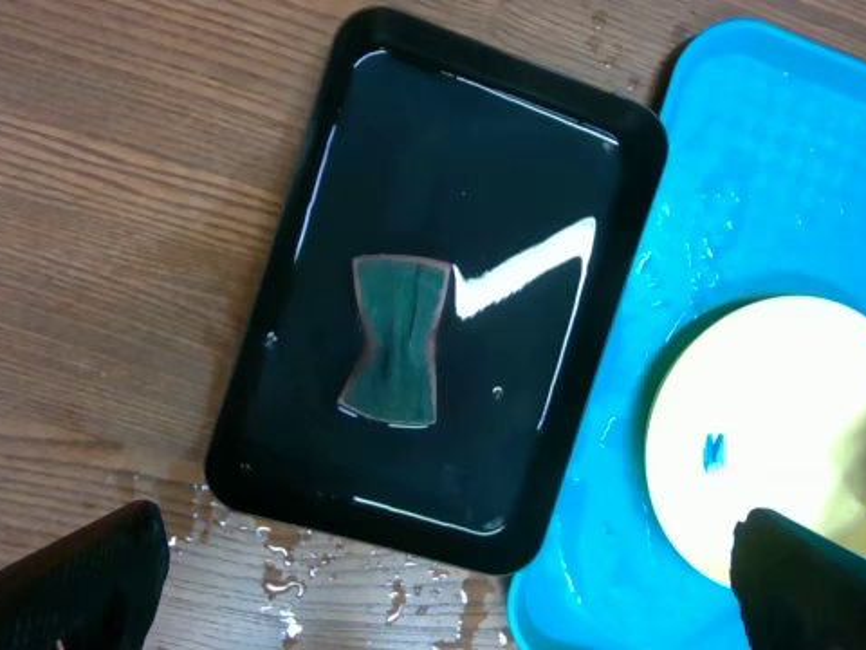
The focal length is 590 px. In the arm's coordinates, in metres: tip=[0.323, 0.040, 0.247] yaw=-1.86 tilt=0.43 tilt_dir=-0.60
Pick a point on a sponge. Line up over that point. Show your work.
Sponge: at (397, 340)
Going straight down, the gripper lands at: (392, 368)
Gap right in the image ≈ 0.003 m
Gap up in the image ≈ 0.015 m
Image right, in the arm's axes = (cos(yaw), sin(yaw)) = (cos(-1.86), sin(-1.86)) = (-0.285, -0.958)
Image up, in the arm's axes = (-sin(yaw), cos(yaw)) = (0.958, -0.285)
Move = gap right × image right + gap up × image up = 0.003 × (-0.285, -0.958) + 0.015 × (0.958, -0.285) = (0.014, -0.007) m
New position = tip + move = (0.323, 0.040) + (0.014, -0.007) = (0.337, 0.033) m
Distance to move = √(0.014² + (-0.007)²) = 0.016 m
Lined up already (within 0.02 m)? 0.016 < 0.02, so yes
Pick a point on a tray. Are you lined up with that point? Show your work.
Tray: at (810, 109)
Going straight down, the gripper lands at: (392, 368)
Gap right in the image ≈ 0.261 m
Gap up in the image ≈ 0.159 m
Image right, in the arm's axes = (cos(yaw), sin(yaw)) = (cos(-1.86), sin(-1.86)) = (-0.285, -0.958)
Image up, in the arm's axes = (-sin(yaw), cos(yaw)) = (0.958, -0.285)
Move = gap right × image right + gap up × image up = 0.261 × (-0.285, -0.958) + 0.159 × (0.958, -0.285) = (0.078, -0.295) m
New position = tip + move = (0.323, 0.040) + (0.078, -0.295) = (0.401, -0.255) m
Distance to move = √(0.078² + (-0.295)²) = 0.305 m
Lined up (within 0.02 m)? 0.305 ≥ 0.02, so no
